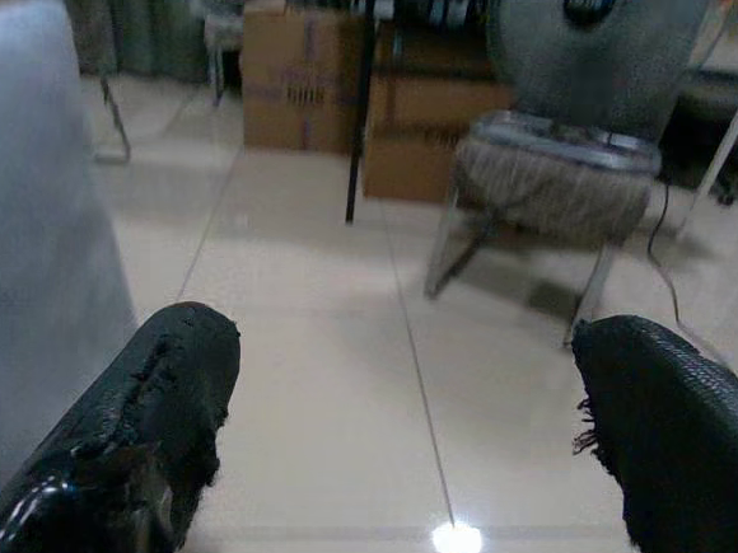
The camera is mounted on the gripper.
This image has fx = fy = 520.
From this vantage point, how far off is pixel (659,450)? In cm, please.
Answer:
7.4 centimetres
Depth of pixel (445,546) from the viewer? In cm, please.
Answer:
76.3 centimetres
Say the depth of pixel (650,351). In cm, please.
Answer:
7.9 centimetres
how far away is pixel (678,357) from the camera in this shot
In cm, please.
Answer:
7.5 centimetres
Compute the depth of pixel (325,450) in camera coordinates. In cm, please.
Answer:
87.8 centimetres
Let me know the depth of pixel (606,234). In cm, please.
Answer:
99.1 centimetres
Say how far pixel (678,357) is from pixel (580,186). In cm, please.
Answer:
99.9 centimetres
